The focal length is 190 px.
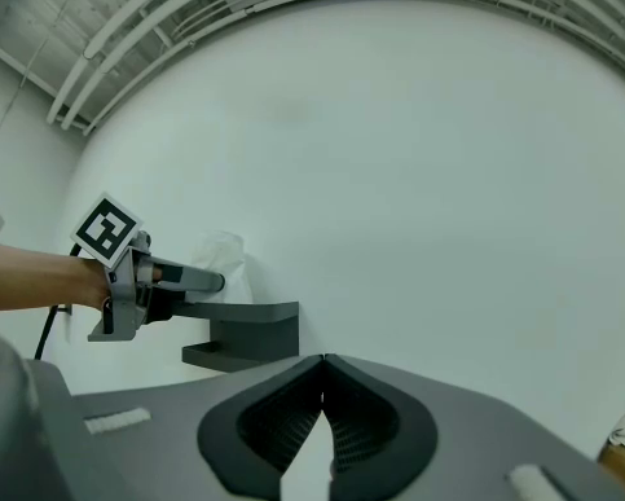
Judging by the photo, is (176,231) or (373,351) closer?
(373,351)

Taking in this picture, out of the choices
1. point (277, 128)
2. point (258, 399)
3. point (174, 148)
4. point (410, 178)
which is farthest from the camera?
point (174, 148)

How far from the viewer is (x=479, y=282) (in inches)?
9.34

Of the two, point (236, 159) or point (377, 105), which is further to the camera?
point (236, 159)

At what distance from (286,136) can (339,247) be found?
255mm

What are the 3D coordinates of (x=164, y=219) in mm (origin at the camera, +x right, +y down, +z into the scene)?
(-362, -80, 423)

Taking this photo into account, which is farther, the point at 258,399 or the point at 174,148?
the point at 174,148

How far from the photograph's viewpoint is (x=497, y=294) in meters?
0.23

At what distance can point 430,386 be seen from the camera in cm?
6.1

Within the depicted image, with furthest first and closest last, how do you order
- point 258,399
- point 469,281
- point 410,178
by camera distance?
point 410,178, point 469,281, point 258,399

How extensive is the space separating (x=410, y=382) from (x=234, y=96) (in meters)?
0.67

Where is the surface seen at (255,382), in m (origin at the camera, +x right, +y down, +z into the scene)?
(-0.025, 0.055, 0.071)

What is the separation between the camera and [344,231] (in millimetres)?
305

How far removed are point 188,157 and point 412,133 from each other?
519 mm

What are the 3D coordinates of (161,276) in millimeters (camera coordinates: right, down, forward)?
(-178, 28, 200)

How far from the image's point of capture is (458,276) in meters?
0.25

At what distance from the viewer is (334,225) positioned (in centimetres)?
31.1

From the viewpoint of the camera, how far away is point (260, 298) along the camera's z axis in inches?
12.82

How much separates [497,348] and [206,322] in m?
0.52

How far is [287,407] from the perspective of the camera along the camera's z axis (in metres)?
0.07

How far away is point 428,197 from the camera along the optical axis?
276 mm

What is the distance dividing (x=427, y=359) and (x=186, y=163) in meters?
0.66

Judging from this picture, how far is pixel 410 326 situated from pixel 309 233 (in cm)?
21.5
